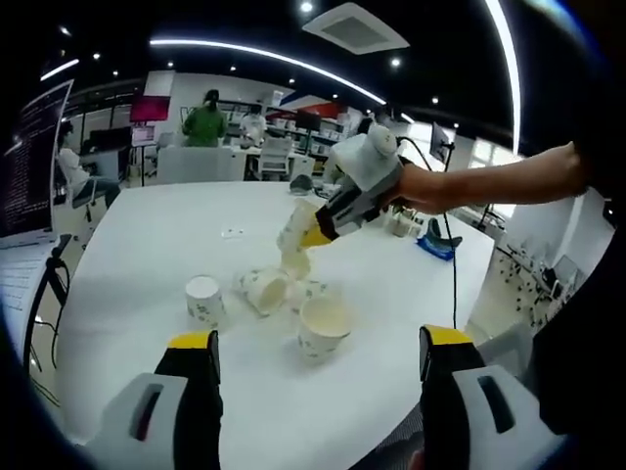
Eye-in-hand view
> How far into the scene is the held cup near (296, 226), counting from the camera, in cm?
33.7
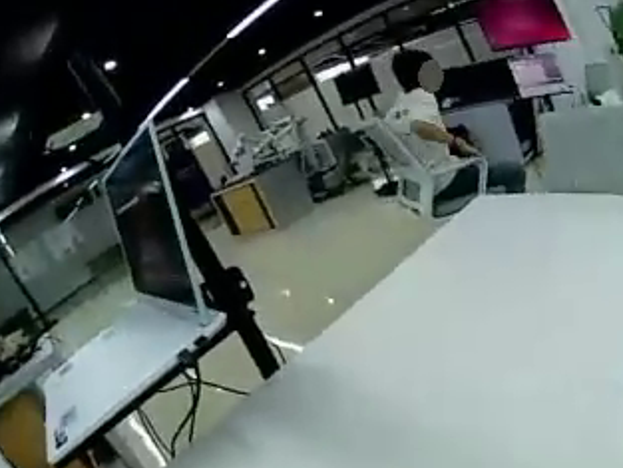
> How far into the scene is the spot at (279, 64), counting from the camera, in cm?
563.0
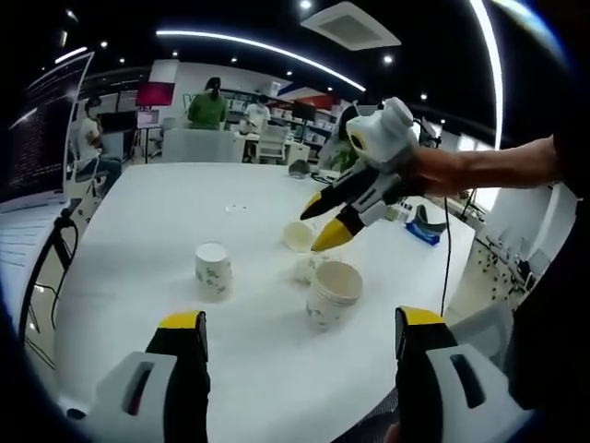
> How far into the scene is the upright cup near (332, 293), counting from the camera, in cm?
23.7
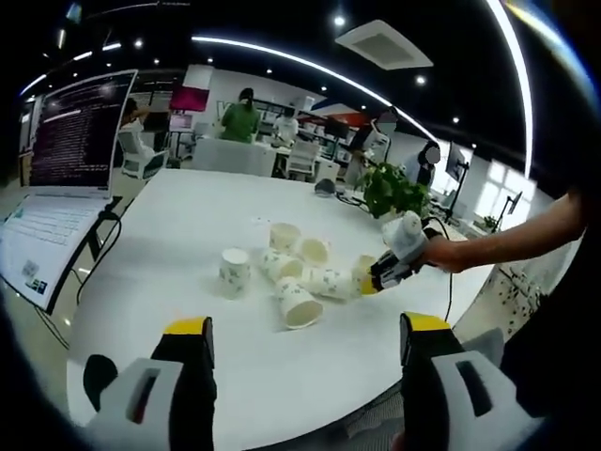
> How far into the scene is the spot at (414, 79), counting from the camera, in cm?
258.3
